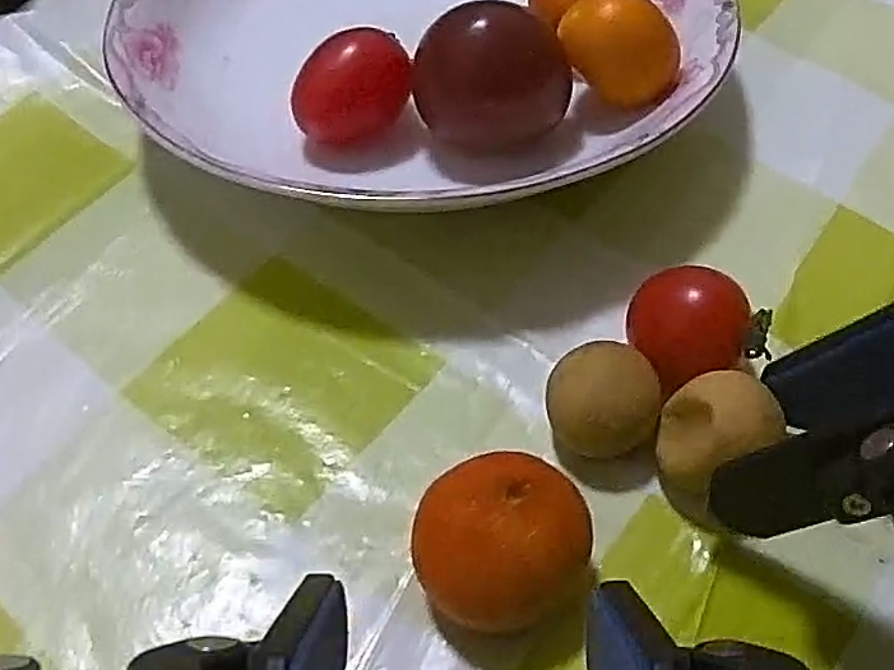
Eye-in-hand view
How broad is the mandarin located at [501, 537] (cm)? Around 3.4 centimetres, I'd say.
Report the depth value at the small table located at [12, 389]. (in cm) Its depth is about 21.4 centimetres.
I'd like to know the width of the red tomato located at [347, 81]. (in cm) Close to 3.1 centimetres.
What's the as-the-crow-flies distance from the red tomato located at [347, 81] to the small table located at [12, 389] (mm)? That's roughly 115 millimetres.
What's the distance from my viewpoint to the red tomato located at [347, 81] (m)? I'd say 0.237 metres.
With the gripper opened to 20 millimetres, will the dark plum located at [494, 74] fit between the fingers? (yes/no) no
